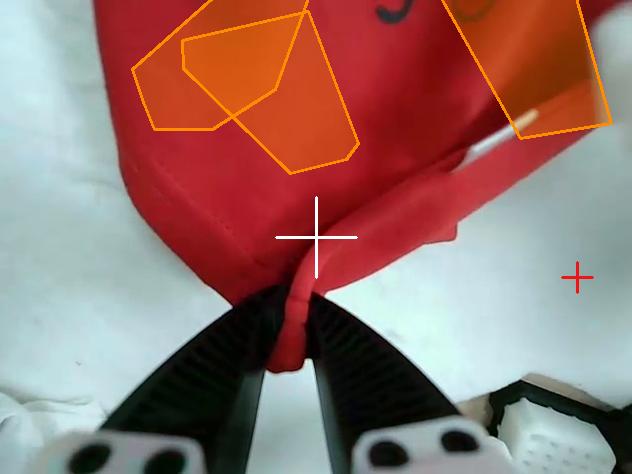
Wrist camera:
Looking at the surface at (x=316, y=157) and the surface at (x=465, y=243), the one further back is the surface at (x=465, y=243).
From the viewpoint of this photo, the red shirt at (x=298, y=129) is 13.7 cm away.
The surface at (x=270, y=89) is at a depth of 13.0 cm.
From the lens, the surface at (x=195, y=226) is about 14.5 cm away.
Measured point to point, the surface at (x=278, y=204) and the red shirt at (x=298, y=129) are 2.5 cm apart.
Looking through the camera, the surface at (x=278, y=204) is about 14.7 cm away.
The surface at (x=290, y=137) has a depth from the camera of 13.8 cm.
